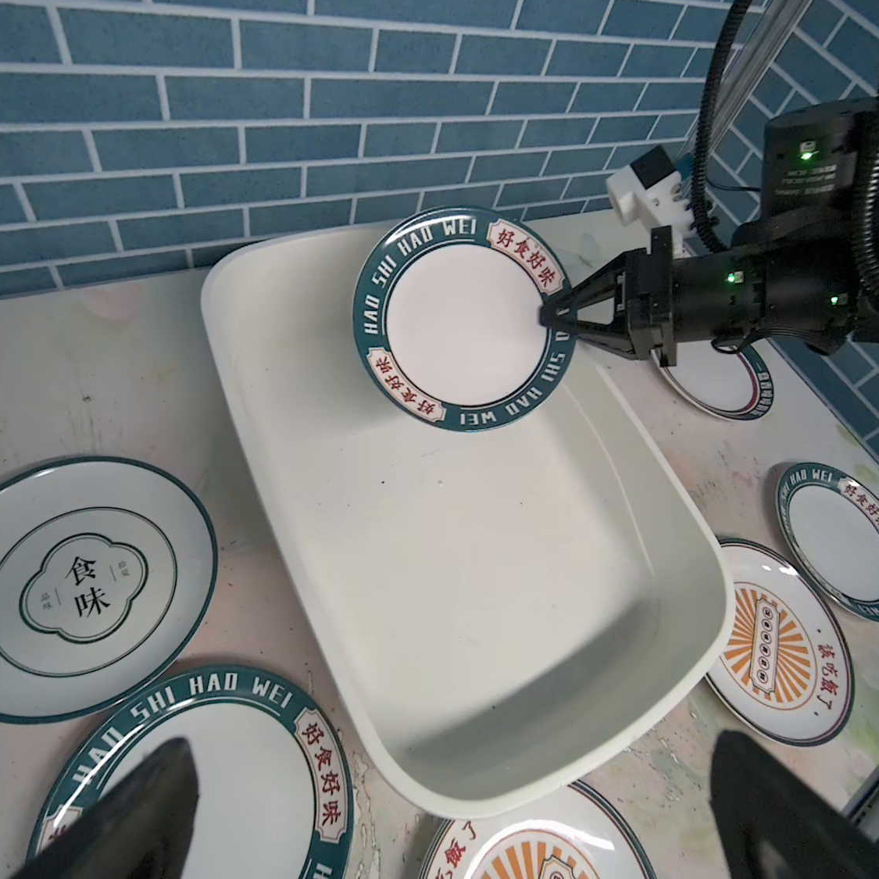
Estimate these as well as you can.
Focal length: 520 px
- Say someone nudges the ringed plate near 66,587 straight away from the middle of the picture. Would it slide right or left?
= left
- The ringed plate near 66,587 sits toward which compass direction, east or west, if this photo was taken with the camera level and looking north?
= west
